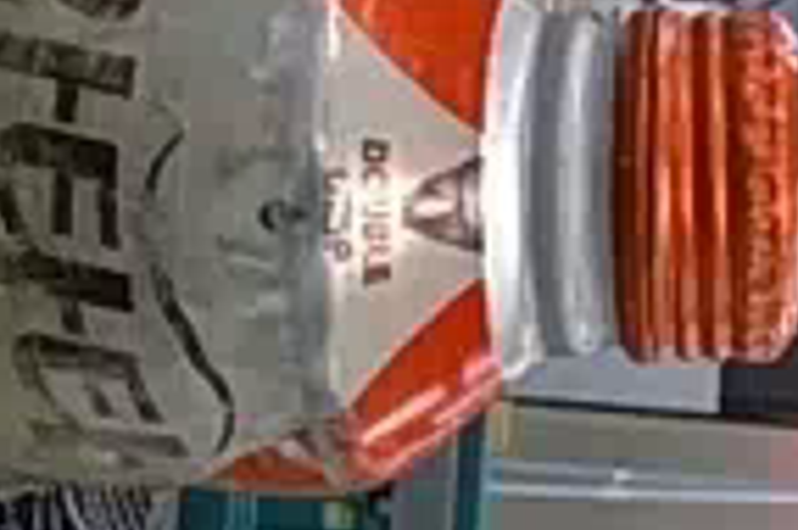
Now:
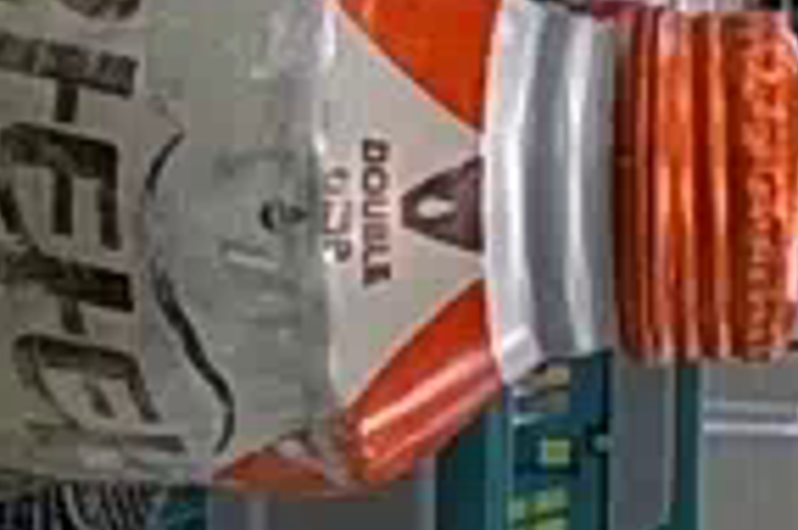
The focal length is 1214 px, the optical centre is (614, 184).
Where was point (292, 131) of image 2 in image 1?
moved
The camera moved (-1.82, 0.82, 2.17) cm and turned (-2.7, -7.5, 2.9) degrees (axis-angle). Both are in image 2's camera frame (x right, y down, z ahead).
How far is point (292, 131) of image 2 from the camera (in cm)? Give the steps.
Match in image 1: it moved, so can't triangulate
Depth by eye ~ 10.7 cm
